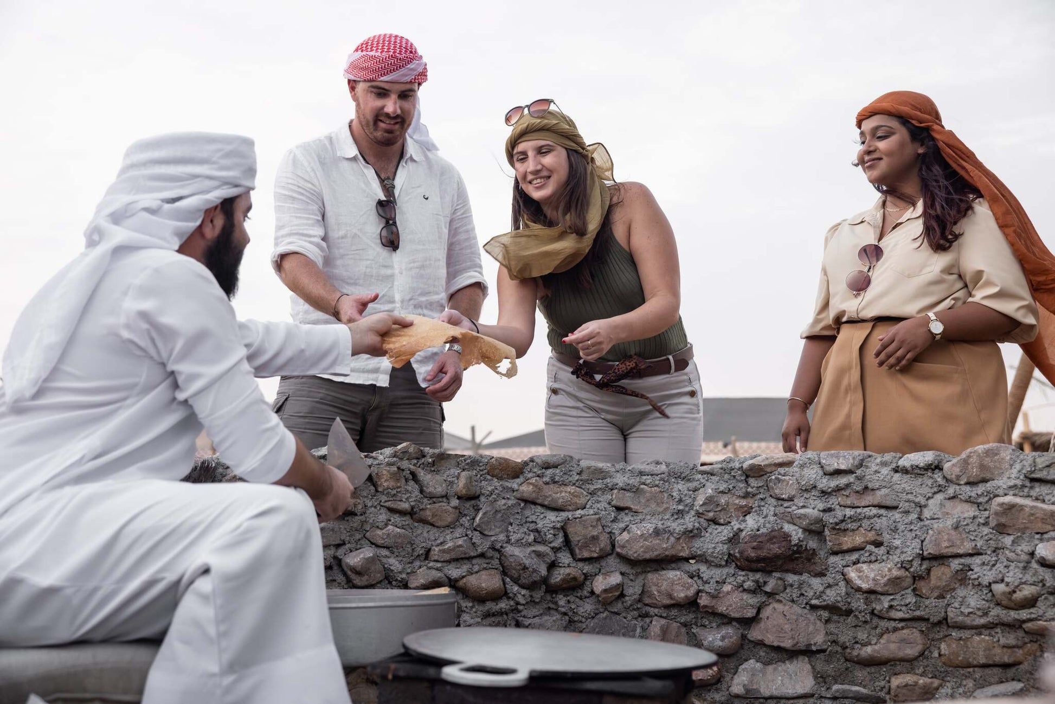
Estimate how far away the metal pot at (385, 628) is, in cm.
253.5
